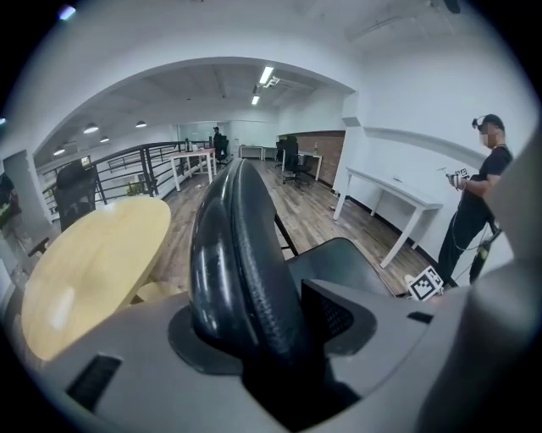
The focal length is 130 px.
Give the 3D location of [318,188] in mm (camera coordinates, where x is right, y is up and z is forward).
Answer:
(1175, 762, 3115)

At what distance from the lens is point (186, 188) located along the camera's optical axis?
2577 millimetres

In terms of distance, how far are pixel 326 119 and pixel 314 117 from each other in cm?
65.5

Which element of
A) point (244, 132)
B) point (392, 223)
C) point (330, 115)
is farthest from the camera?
point (244, 132)

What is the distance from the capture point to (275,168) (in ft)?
15.77

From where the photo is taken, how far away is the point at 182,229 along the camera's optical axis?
137.9 cm

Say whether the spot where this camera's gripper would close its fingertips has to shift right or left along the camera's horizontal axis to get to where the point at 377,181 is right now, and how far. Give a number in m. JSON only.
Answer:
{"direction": "right", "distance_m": 1.039}

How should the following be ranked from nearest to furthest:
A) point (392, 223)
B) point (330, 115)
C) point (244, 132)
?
point (392, 223), point (330, 115), point (244, 132)

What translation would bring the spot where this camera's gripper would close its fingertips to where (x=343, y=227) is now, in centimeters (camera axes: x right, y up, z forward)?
(98.7, -8.7, 156.0)

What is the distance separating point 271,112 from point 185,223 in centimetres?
653.2

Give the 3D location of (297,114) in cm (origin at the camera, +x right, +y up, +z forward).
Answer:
(95.5, 396.6, 407.5)

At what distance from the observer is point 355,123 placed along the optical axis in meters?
1.90

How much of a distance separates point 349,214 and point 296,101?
16.060 ft

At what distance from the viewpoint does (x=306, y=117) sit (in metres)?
3.59

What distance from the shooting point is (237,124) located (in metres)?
5.30

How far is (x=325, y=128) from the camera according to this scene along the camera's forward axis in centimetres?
289.2

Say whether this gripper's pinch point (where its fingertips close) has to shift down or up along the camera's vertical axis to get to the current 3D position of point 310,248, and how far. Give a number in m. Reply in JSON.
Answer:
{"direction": "down", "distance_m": 0.266}

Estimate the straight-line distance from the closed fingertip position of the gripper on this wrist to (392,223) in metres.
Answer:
2.55

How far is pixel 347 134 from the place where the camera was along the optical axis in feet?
7.20

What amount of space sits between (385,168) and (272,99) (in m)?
6.12

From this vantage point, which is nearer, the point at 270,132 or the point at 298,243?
the point at 298,243

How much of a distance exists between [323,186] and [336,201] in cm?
99.6

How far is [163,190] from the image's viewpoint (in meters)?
2.15

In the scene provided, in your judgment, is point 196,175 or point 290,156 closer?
point 290,156

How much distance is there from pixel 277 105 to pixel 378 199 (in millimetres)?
6294

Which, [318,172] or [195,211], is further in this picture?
[318,172]

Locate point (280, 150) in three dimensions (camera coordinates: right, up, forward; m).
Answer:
(0.316, 2.630, 4.672)
